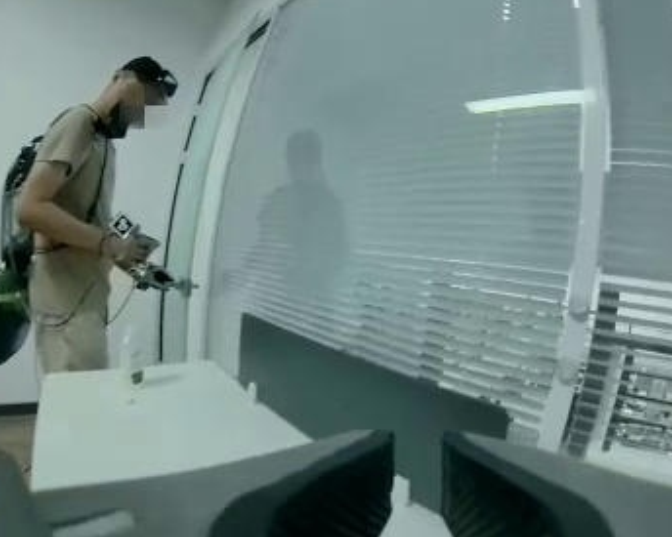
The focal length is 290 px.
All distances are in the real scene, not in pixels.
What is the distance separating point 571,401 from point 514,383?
86 millimetres

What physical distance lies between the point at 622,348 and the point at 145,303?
7.649ft

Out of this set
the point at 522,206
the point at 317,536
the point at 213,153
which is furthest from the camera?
the point at 213,153

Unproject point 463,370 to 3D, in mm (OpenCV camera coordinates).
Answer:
(196, 162, 415)

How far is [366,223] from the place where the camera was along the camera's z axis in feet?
2.009

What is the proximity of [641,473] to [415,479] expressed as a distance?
0.360 metres

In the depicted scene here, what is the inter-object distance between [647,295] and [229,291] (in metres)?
1.114

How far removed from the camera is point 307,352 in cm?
66.5

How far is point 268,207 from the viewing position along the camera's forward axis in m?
0.912

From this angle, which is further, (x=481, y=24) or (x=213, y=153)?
(x=213, y=153)

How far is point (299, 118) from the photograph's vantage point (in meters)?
0.867

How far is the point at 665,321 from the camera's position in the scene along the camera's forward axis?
0.219 metres

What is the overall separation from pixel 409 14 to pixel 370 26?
138 mm

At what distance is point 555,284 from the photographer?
1.094ft

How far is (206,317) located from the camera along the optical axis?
1.189 metres

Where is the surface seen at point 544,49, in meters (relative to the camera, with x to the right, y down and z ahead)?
(0.340, -0.404, 0.369)

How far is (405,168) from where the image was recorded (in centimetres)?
55.9

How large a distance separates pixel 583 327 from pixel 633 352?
3.10 inches

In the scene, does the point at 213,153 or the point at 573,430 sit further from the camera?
the point at 213,153

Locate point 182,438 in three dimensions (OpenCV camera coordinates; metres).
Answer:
(-0.362, 0.369, 0.600)

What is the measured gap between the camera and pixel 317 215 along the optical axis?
0.734 meters

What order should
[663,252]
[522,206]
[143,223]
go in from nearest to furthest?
[663,252], [522,206], [143,223]

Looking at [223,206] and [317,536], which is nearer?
[317,536]
